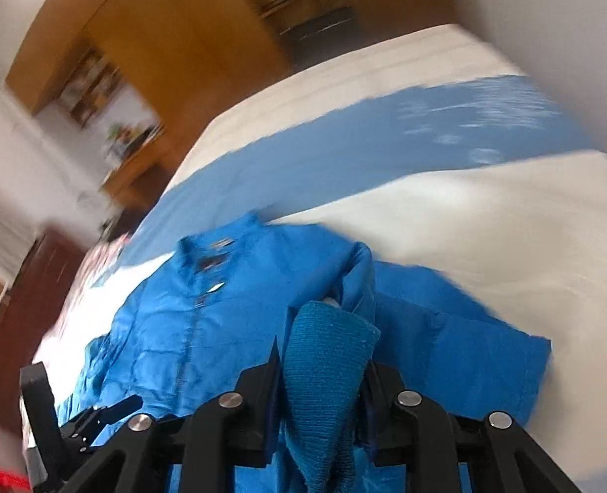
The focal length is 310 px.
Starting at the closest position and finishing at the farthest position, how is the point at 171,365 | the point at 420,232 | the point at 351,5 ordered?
the point at 420,232, the point at 171,365, the point at 351,5

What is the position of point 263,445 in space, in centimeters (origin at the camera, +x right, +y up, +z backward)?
(-1.0, -4.8, -6.3)

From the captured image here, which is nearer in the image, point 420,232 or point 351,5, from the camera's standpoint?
point 420,232

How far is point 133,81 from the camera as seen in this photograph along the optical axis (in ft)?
5.867

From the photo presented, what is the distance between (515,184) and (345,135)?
315mm

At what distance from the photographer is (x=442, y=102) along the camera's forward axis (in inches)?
17.68

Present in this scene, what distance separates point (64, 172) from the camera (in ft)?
7.325

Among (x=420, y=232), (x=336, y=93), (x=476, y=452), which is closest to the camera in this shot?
(x=476, y=452)

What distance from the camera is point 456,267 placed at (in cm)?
26.3

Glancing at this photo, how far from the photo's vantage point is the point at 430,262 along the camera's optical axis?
0.282 meters

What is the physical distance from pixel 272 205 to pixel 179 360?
0.273 m

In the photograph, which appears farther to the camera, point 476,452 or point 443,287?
point 443,287

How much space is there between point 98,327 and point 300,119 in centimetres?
68.4

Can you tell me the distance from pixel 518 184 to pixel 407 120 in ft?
0.782

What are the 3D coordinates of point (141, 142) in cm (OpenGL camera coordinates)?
(-153.0, 99.6, -246.1)

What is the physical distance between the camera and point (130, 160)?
237.0 centimetres

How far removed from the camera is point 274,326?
1.041 feet

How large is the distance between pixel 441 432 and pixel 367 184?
1.220ft

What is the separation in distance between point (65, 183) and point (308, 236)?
9.972 feet

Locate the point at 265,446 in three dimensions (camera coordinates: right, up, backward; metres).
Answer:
(-0.010, -0.049, -0.063)

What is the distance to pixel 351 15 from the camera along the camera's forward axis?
4.271ft

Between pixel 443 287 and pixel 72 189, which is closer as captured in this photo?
pixel 443 287

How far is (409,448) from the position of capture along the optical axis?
6.0 centimetres
